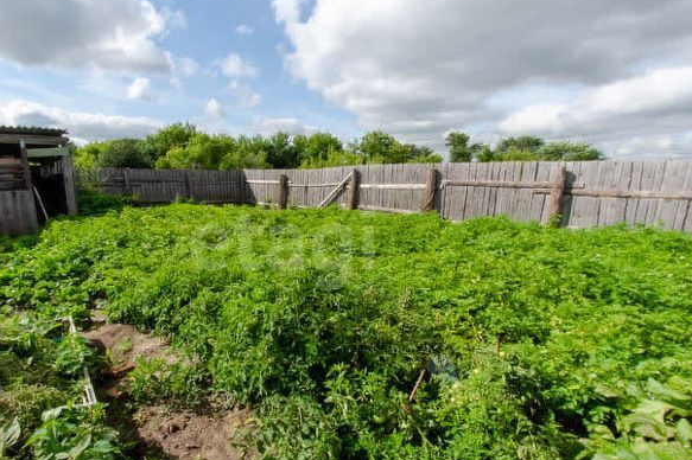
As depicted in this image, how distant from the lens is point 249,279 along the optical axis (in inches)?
144

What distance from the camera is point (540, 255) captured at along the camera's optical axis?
548 cm

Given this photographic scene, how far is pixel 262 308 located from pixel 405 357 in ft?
3.94

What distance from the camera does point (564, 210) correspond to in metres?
8.77

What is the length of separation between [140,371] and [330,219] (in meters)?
6.66

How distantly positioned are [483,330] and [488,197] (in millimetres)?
6931

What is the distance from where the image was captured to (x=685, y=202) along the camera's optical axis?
753cm

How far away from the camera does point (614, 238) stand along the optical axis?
6496 millimetres

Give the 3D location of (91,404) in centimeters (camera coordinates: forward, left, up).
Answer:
(229, 187, -128)

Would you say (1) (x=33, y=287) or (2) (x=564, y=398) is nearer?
(2) (x=564, y=398)

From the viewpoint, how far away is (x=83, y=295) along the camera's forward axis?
4224mm

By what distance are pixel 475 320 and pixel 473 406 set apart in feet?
4.32

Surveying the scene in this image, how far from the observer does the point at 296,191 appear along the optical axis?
15.4 meters

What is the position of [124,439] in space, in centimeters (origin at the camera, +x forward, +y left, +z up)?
(232, 163, -153)

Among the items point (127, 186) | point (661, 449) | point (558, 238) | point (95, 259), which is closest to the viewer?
point (661, 449)

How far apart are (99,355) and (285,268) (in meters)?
2.07

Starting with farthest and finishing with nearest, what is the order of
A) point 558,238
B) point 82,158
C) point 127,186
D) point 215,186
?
point 82,158 → point 215,186 → point 127,186 → point 558,238

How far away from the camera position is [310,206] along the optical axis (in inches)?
568

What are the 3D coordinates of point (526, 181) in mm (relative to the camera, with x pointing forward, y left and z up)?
(9214, -3877, 1052)

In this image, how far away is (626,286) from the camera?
4.22 m

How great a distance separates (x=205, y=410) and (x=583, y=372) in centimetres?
271

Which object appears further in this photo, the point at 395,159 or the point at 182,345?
the point at 395,159

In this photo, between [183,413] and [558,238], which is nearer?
[183,413]
